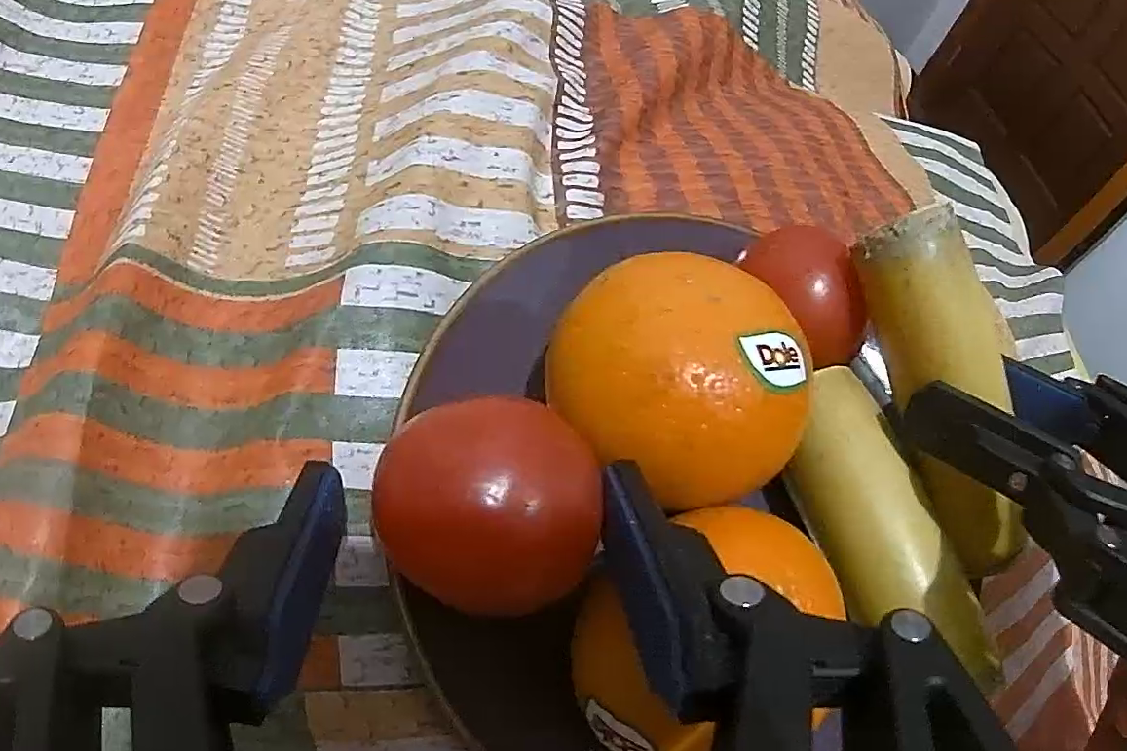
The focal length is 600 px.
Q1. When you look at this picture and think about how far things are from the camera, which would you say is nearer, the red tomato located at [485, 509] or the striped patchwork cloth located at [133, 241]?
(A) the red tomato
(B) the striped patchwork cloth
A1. (A) the red tomato

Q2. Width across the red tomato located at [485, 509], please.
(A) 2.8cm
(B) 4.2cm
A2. (B) 4.2cm

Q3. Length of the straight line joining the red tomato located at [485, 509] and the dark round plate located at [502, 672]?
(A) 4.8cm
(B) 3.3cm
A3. (A) 4.8cm

